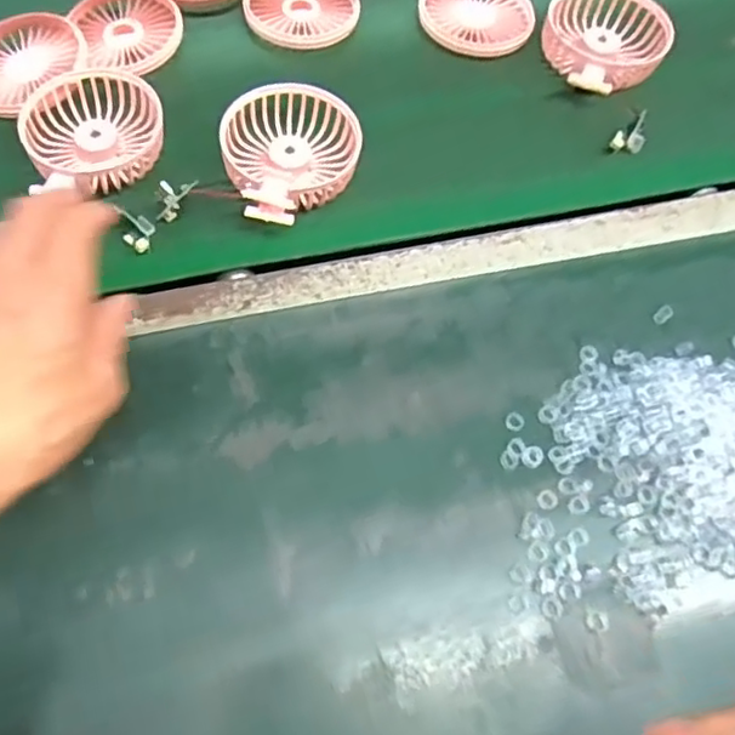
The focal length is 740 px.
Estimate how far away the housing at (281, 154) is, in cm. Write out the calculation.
Edge pixels: (219, 145), (363, 145)
Real span: about 9.3 cm
Apparent span = 363 - 219 = 144 px
Depth = focal length * real span / apparent span = 740 * 9.3 / 144 = 47.8 cm
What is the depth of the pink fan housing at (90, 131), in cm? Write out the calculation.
Edge pixels: (16, 130), (164, 130)
Real span: about 9.6 cm
Apparent span = 164 - 16 = 148 px
Depth = focal length * real span / apparent span = 740 * 9.6 / 148 = 48.0 cm
